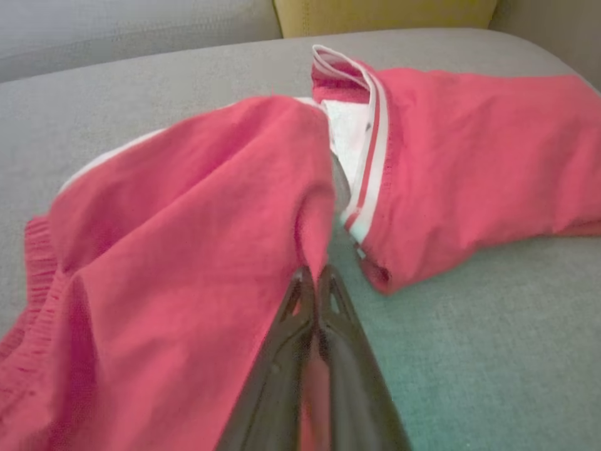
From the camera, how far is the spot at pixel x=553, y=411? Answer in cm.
around 12.4cm

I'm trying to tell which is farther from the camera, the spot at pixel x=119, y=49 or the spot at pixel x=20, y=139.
the spot at pixel x=119, y=49

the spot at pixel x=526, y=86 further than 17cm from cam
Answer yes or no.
yes

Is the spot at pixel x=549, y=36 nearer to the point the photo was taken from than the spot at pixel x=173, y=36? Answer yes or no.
yes

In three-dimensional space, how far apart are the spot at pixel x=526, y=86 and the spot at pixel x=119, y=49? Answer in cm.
around 50.5cm

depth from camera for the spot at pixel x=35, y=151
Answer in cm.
around 22.8cm

